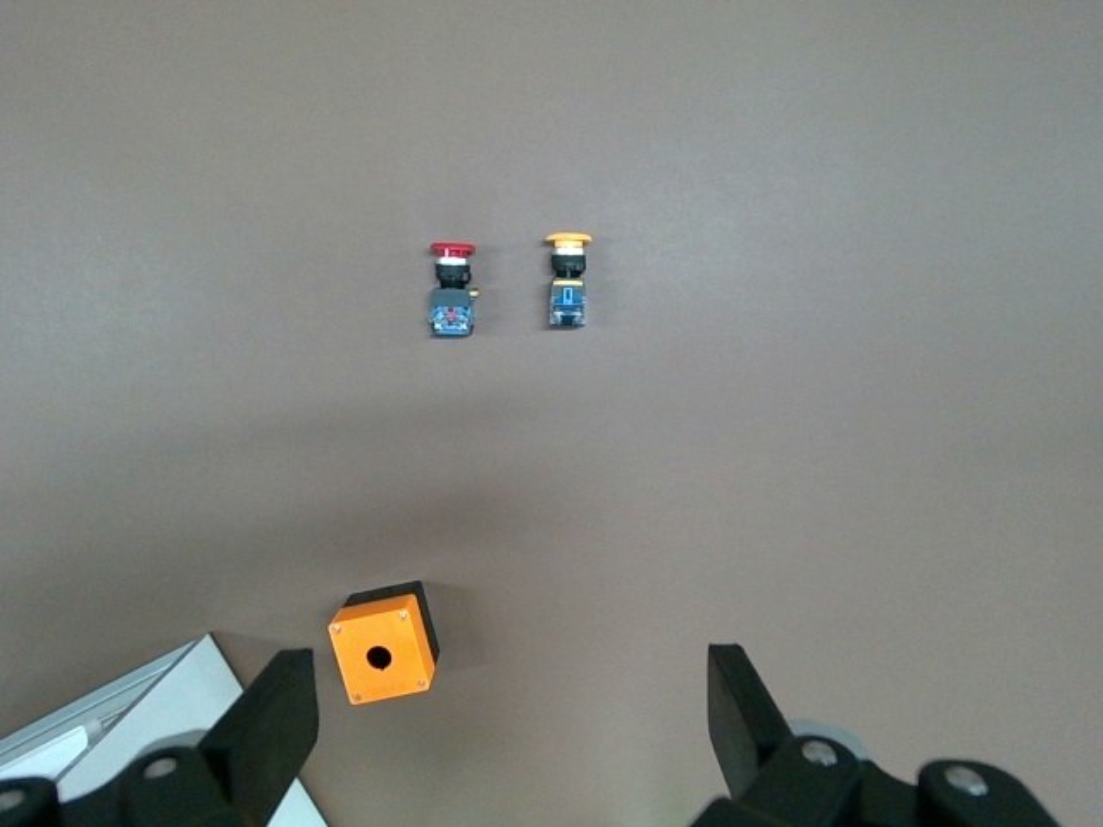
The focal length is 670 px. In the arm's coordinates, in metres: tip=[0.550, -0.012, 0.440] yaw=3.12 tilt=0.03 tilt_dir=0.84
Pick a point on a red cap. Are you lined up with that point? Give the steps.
Red cap: at (445, 248)
Spot straight below the gripper: (548, 414)
Error right in the image: about -0.082 m
Error up in the image: about 0.144 m
Image right, in the arm's axes = (cos(yaw), sin(yaw)) = (cos(3.12), sin(3.12)) = (-1.000, 0.022)
Image up, in the arm's axes = (-sin(yaw), cos(yaw)) = (-0.022, -1.000)
Move = error right * image right + error up * image up = -0.082 * (-1.000, 0.022) + 0.144 * (-0.022, -1.000) = (0.079, -0.146) m
New position = tip + move = (0.550, -0.012) + (0.079, -0.146) = (0.629, -0.158) m
Length of the move = sqrt(0.079^2 + (-0.146)^2) = 0.166 m
Lined up (within 0.02 m)? 0.166 >= 0.02, so no
